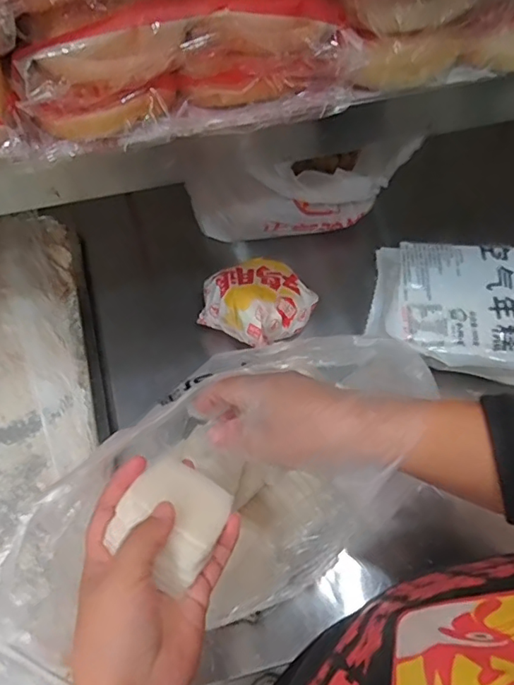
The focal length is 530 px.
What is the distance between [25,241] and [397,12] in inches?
18.93

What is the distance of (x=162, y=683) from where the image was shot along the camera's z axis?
0.272 meters

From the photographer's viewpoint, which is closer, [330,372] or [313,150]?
[330,372]

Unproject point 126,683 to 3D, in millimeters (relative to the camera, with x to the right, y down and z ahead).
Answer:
(-64, 168, 263)

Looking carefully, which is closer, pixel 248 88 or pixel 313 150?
pixel 248 88

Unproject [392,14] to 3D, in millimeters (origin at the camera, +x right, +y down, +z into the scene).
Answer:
(82, -198, 322)

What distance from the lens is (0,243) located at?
0.620 meters

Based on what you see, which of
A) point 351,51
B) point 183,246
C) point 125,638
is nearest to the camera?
point 125,638

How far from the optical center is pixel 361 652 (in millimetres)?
294

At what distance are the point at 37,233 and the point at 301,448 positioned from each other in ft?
1.551

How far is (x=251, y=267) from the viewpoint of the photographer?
1.909 ft

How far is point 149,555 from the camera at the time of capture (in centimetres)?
29.1

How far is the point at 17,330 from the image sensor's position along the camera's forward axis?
1.783 feet

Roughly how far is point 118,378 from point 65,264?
159 millimetres

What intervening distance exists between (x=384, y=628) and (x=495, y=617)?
0.213ft

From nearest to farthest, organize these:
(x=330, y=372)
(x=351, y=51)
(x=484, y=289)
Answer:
(x=351, y=51), (x=330, y=372), (x=484, y=289)

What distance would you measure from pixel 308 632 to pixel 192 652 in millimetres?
199

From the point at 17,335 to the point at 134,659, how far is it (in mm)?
368

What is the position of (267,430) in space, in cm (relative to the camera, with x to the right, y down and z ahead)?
(0.7, 5.8, 35.0)

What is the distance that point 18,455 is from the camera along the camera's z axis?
1.730 feet

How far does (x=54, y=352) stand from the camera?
1.800 ft

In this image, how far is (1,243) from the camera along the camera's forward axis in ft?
2.038

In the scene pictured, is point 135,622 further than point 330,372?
No
